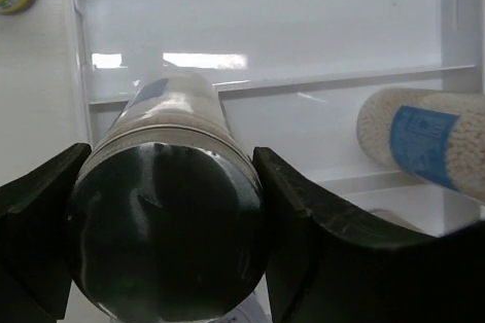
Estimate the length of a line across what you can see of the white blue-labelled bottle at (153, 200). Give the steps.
Actual size ≈ 5.0 cm
Opposite edges: (69, 208), (261, 191)
Size in pixels = √((261 − 69)² + (208 − 191)²) = 193 px
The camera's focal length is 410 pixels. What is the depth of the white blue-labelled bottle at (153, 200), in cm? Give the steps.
Depth = focal length × actual size ÷ size in pixels = 410 × 5.0 ÷ 193 = 10.6 cm
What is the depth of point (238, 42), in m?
0.287
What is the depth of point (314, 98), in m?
0.296
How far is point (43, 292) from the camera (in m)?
0.102
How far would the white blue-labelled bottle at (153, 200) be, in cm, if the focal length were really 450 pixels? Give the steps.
Depth = focal length × actual size ÷ size in pixels = 450 × 5.0 ÷ 193 = 11.7 cm
